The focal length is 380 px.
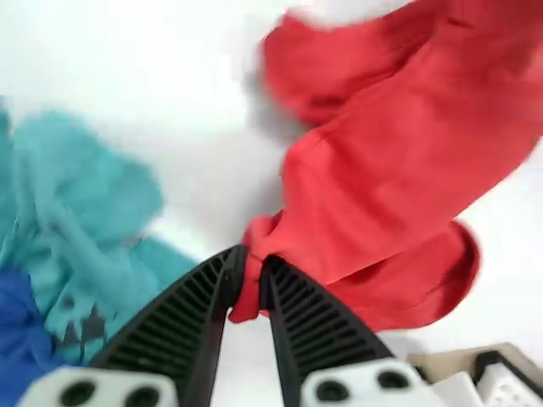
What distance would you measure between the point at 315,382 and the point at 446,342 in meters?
0.230

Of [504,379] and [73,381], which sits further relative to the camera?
[504,379]

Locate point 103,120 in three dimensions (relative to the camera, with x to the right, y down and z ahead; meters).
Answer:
(-0.106, -0.053, 0.243)

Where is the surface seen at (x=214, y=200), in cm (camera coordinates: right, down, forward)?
(-3.7, -0.2, 25.1)

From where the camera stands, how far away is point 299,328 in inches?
3.68

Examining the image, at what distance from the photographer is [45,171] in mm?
212

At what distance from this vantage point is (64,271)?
10.20 inches

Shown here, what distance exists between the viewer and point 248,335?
0.277 meters

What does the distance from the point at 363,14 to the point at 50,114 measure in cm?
18.7

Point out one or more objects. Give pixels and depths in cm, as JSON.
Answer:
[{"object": "blue cloth", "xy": [21, 348], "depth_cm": 25.6}, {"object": "teal shirt", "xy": [81, 230], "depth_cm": 21.7}]

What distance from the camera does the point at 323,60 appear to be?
0.649 feet

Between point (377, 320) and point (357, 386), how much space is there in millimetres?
172

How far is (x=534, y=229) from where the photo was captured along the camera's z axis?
0.772 ft

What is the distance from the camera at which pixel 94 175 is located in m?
0.228

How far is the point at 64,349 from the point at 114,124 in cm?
16.4

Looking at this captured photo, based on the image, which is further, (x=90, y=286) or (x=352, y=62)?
(x=90, y=286)

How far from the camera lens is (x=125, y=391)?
0.228ft

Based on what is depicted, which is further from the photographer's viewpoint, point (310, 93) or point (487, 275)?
point (487, 275)
